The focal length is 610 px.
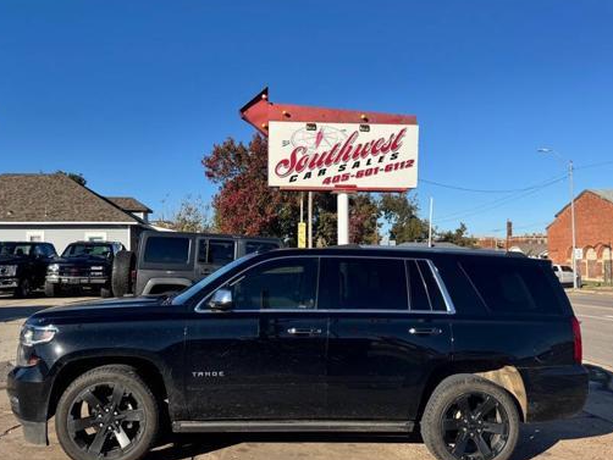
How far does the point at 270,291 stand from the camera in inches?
199

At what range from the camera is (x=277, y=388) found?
191 inches

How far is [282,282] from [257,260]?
296mm

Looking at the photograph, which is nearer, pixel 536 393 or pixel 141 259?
pixel 536 393

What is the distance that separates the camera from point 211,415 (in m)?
4.84

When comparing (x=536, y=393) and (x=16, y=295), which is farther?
(x=16, y=295)

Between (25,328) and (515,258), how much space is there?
4256mm

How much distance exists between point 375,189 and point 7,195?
26345 mm

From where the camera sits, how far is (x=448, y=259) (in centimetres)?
536

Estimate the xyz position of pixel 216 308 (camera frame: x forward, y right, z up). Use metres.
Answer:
(4.84, -0.71, -0.62)

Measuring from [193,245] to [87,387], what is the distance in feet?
20.7

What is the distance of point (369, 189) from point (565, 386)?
9947mm

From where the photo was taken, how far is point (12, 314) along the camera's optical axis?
14578mm

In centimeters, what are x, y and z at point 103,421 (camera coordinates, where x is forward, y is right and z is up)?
(482, -162, -153)

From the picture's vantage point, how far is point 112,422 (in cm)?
484

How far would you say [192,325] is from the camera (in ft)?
16.0

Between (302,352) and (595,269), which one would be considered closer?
(302,352)

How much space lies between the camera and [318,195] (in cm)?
3958

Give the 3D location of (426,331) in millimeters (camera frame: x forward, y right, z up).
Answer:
(5002, 985, -831)

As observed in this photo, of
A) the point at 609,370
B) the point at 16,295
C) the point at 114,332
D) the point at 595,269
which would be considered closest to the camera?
the point at 114,332

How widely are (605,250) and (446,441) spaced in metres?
56.9

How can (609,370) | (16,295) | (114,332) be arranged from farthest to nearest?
(16,295) → (609,370) → (114,332)

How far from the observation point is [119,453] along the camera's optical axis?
4850 mm
